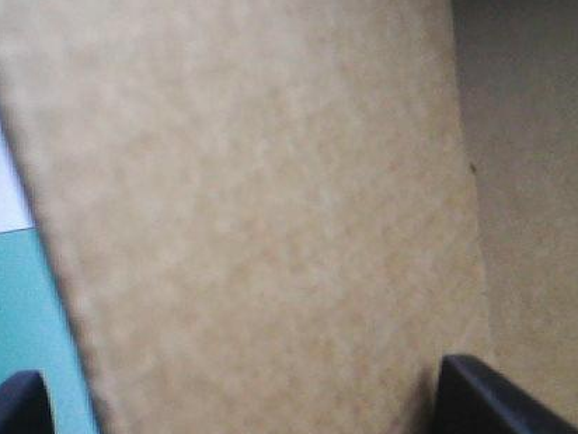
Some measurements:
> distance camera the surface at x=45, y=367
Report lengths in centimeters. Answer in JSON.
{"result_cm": 50.8}
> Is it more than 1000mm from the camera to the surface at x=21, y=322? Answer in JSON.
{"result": false}
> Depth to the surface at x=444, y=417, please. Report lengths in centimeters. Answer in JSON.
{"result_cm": 11.5}
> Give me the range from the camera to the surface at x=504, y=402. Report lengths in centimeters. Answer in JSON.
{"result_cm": 9.9}
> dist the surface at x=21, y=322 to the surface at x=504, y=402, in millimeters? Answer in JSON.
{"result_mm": 498}
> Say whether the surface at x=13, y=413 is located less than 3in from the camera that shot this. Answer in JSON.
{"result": false}
